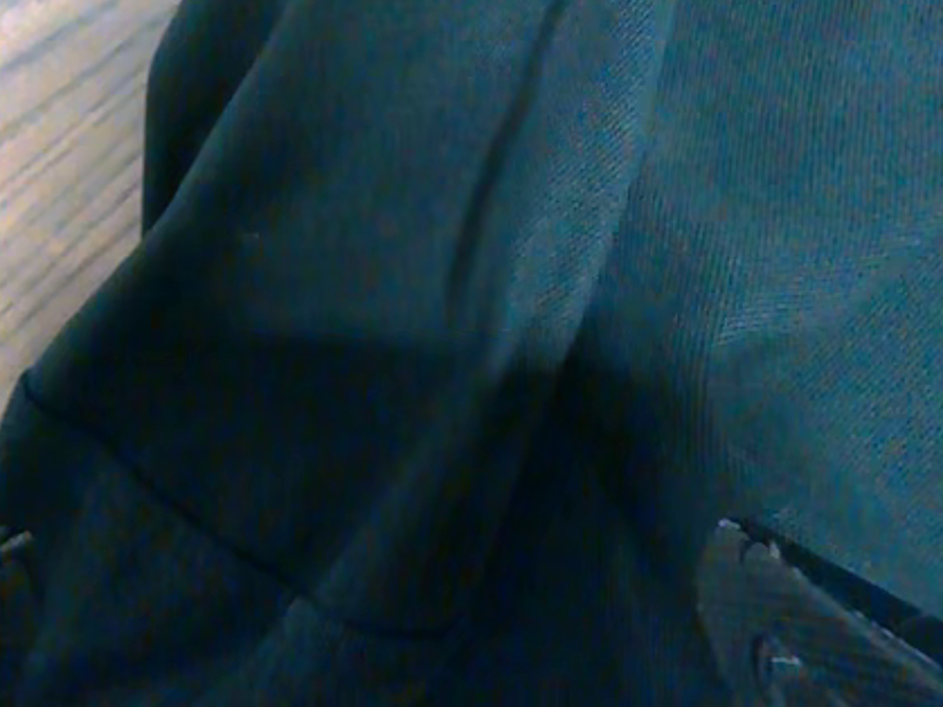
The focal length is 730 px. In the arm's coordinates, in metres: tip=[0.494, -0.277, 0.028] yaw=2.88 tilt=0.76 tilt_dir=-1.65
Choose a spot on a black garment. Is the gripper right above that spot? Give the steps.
Black garment: pixel (604, 271)
Going straight down, the gripper lands at: (396, 551)
Offset right in the picture ≈ 0.038 m
Offset up in the picture ≈ 0.048 m
Picture right, in the arm's axes = (cos(yaw), sin(yaw)) = (cos(2.88), sin(2.88)) = (-0.966, 0.259)
Picture up, in the arm's axes = (-sin(yaw), cos(yaw)) = (-0.259, -0.966)
Move = offset right · picture right + offset up · picture up = 0.038 · (-0.966, 0.259) + 0.048 · (-0.259, -0.966) = (-0.049, -0.037) m
Goal = tip + move = (0.494, -0.277) + (-0.049, -0.037) = (0.445, -0.314) m
Distance to move = √((-0.049)² + (-0.037)²) = 0.061 m
Lined up (within 0.02 m)? 0.061 ≥ 0.02, so no
